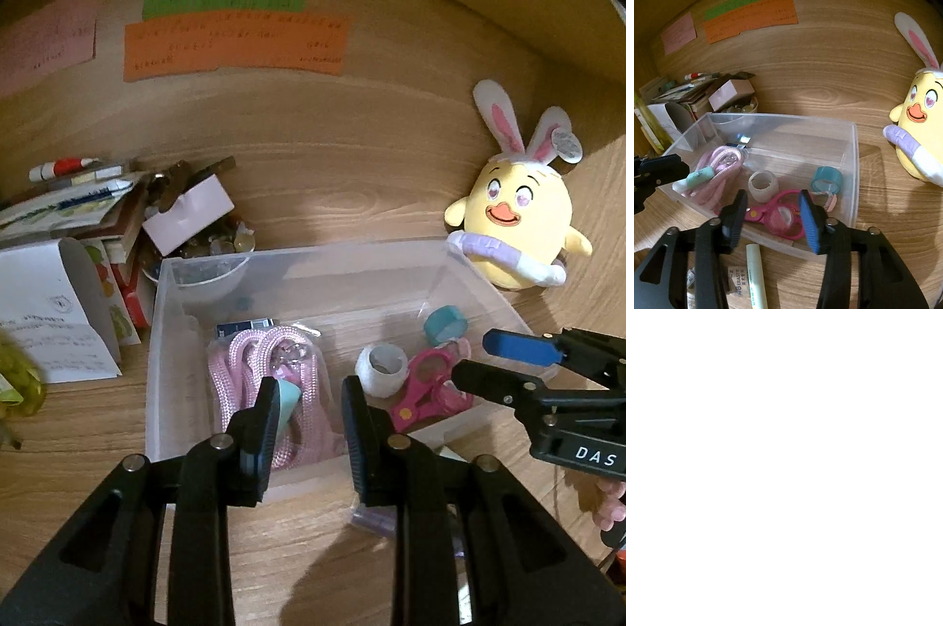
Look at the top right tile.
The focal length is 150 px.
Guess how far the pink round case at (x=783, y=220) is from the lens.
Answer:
In this image, the depth of the pink round case at (x=783, y=220) is roughly 15.3 centimetres.
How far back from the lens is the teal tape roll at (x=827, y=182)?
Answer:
In camera coordinates, the teal tape roll at (x=827, y=182) has a depth of 17.1 centimetres.
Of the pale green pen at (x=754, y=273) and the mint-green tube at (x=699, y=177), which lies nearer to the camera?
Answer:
Between the pale green pen at (x=754, y=273) and the mint-green tube at (x=699, y=177), the lens is nearest to the pale green pen.
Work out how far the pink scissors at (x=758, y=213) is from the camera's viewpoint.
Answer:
The camera sees the pink scissors at (x=758, y=213) at a depth of 16.4 centimetres.
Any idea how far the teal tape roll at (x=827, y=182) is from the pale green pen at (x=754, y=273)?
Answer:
From the teal tape roll at (x=827, y=182) to the pale green pen at (x=754, y=273) it is 13.3 centimetres.
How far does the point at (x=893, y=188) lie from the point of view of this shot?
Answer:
In camera coordinates, the point at (x=893, y=188) has a depth of 18.0 centimetres.
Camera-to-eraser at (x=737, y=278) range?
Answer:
The distance between the lens and the eraser at (x=737, y=278) is 10.8 centimetres.
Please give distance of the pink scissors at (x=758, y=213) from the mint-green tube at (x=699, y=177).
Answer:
Measured point to point, the pink scissors at (x=758, y=213) and the mint-green tube at (x=699, y=177) are 9.8 centimetres apart.
